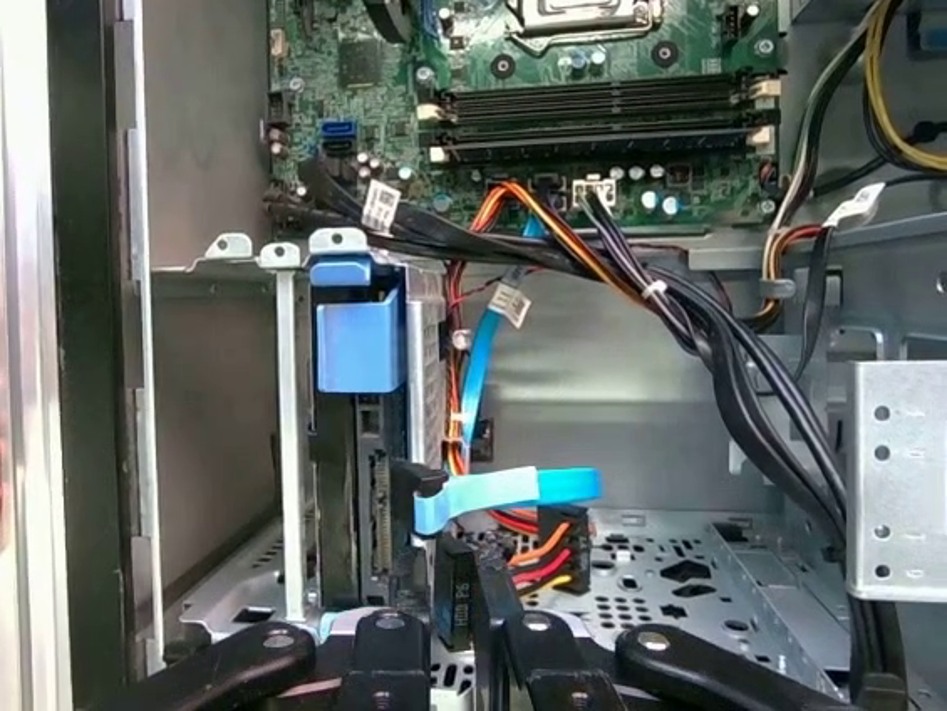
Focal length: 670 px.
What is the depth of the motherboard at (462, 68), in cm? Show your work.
Actual span ≈ 24.3 cm
Endpoints: (270, 68), (780, 68)
Span in the image = 780 - 270 = 510 px
Distance = focal length * actual span / span in the image = 670 * 24.3 / 510 = 31.9 cm
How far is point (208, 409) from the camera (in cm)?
27.8
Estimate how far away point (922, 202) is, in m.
0.290
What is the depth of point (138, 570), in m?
0.196
